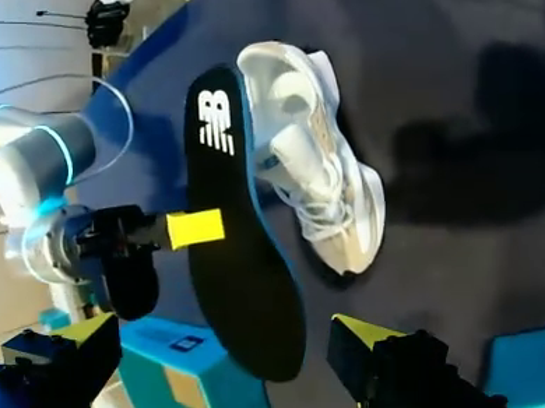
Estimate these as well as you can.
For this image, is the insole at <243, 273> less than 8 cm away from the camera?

nope

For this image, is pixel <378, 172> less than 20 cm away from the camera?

nope

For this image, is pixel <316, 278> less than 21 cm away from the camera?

nope

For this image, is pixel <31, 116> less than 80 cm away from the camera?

yep

